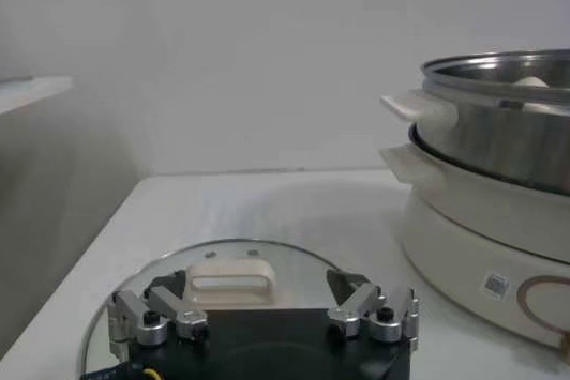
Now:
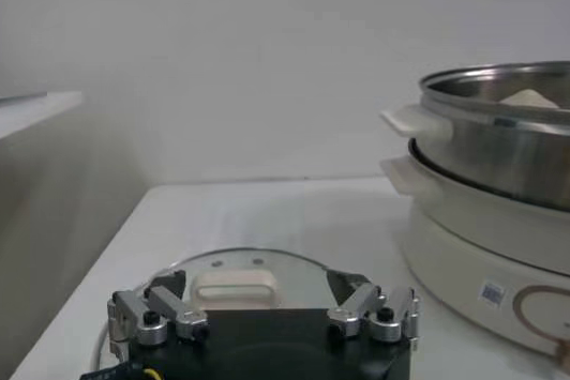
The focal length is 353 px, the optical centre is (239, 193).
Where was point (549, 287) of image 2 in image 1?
[555, 277]
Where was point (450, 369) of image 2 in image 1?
[452, 362]
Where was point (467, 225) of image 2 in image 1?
[471, 213]
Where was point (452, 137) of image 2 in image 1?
[457, 121]
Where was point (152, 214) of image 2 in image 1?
[144, 205]
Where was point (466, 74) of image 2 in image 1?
[469, 61]
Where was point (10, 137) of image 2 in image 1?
out of view
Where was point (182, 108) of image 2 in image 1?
[175, 97]
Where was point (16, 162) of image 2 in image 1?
[3, 151]
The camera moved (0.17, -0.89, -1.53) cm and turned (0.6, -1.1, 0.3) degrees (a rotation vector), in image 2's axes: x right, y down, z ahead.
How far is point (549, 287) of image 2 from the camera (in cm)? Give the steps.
Same point in image 1: (555, 277)
Lens distortion: small
With the camera's turn undone = (555, 277) rotated by (-0.6, 1.1, -0.3) degrees = (569, 281)
Shift in x = 569 - 549 = 20 px
Pixels from centre = 569 - 239 = 330 px
Depth = (focal length * move right - pixels from centre * move ahead) / shift = (353 * 0.17 - 330 * (-1.53)) / 20 = (60.01 - (-504.9)) / 20 = 564.91 / 20 = 28.2 cm
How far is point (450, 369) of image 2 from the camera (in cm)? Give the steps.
Same point in image 1: (452, 362)
Lens distortion: small
With the camera's turn undone = (452, 362) rotated by (-0.6, 1.1, -0.3) degrees = (463, 367)
Shift in x = 463 - 450 = 13 px
Pixels from centre = 463 - 239 = 224 px
Depth = (focal length * move right - pixels from centre * move ahead) / shift = (353 * 0.17 - 224 * (-1.53)) / 13 = (60.01 - (-342.72)) / 13 = 402.73 / 13 = 31.0 cm
